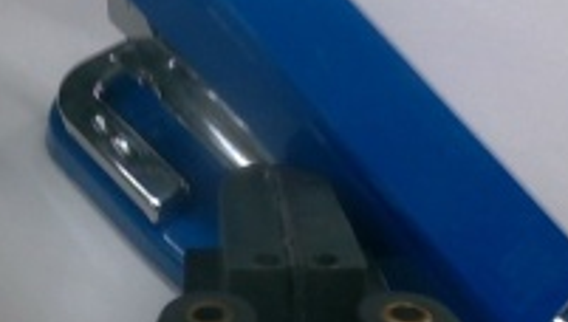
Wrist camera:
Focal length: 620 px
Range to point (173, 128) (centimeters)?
13.1 cm
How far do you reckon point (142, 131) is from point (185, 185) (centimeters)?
1.7 cm
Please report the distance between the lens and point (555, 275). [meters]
0.096 m
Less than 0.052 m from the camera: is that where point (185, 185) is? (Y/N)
N
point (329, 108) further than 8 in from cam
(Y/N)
N
